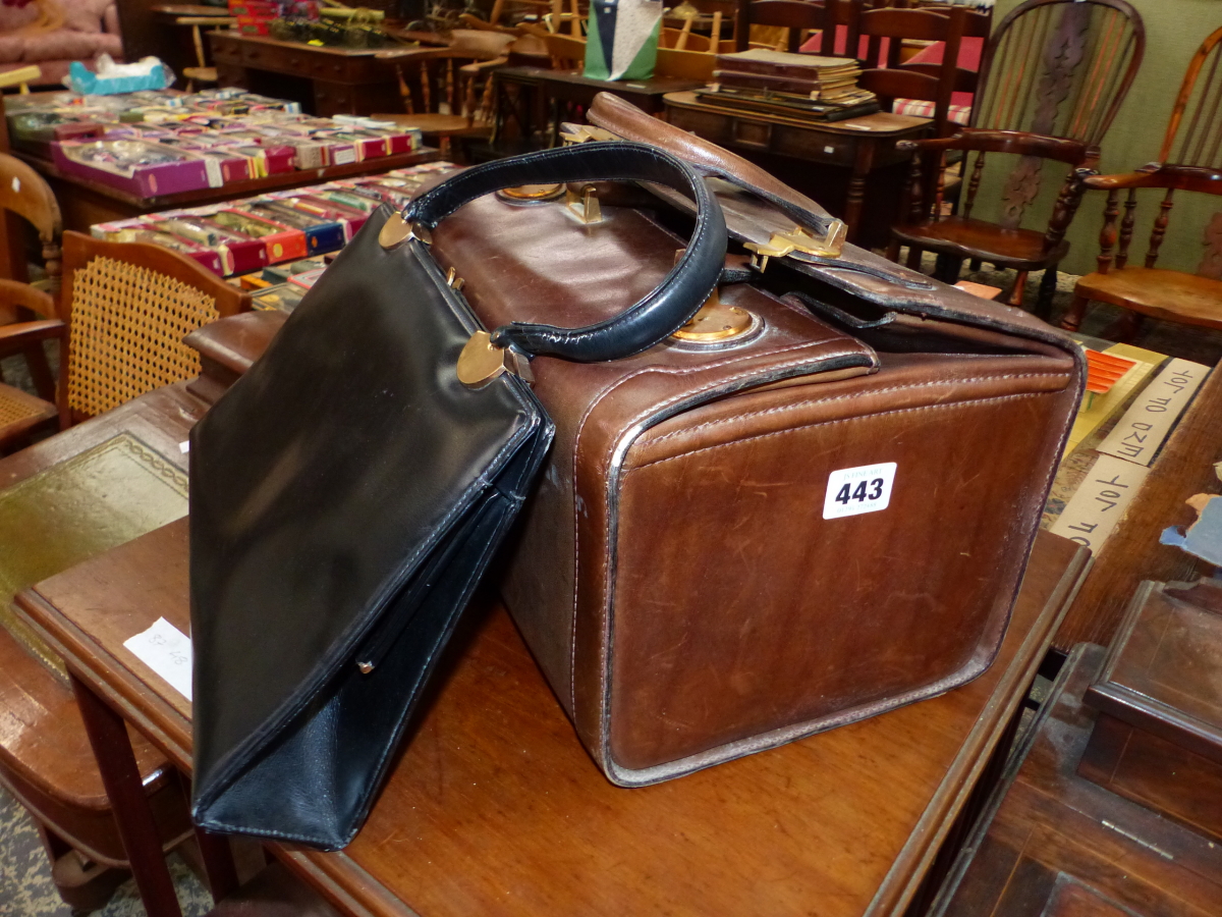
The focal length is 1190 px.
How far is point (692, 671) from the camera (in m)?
0.535
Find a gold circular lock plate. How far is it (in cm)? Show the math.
Location: (716, 324)
Edge pixels: (673, 335), (753, 317)
Size in pixels = sqrt((753 - 673)^2 + (335 - 317)^2) = 82 px
Physical size: about 3.7 cm
Depth = focal length * physical size / size in pixels = 1190 * 3.7 / 82 = 53.7 cm
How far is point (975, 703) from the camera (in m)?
0.629
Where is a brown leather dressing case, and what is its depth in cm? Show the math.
Location: (760, 481)
Edge pixels: (433, 251), (1009, 607)
Size in pixels = sqrt((1009 - 433)^2 + (607 - 251)^2) = 677 px
Physical size: about 30.7 cm
Depth = focal length * physical size / size in pixels = 1190 * 30.7 / 677 = 54.0 cm
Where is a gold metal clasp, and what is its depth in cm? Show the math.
Location: (799, 244)
Edge pixels: (750, 251), (847, 232)
Size in pixels = sqrt((847 - 750)^2 + (251 - 232)^2) = 99 px
Physical size: about 4.7 cm
Depth = focal length * physical size / size in pixels = 1190 * 4.7 / 99 = 56.5 cm
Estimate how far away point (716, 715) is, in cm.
56.0
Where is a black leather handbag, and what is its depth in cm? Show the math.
Location: (377, 500)
Edge pixels: (201, 823), (567, 148)
Size in pixels = sqrt((567 - 201)^2 + (823 - 148)^2) = 768 px
Physical size: about 34.9 cm
Depth = focal length * physical size / size in pixels = 1190 * 34.9 / 768 = 54.1 cm
